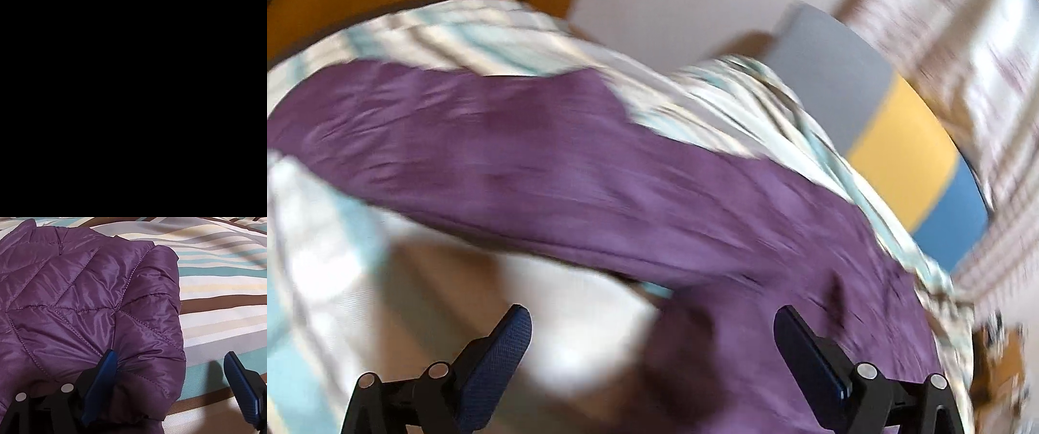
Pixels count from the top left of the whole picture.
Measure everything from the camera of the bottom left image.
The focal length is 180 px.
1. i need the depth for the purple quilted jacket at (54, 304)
13.0 centimetres
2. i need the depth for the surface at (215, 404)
10.0 centimetres
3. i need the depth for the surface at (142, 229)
24.6 centimetres
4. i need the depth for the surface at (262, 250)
19.2 centimetres
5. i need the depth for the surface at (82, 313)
13.1 centimetres
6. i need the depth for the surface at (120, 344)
11.9 centimetres
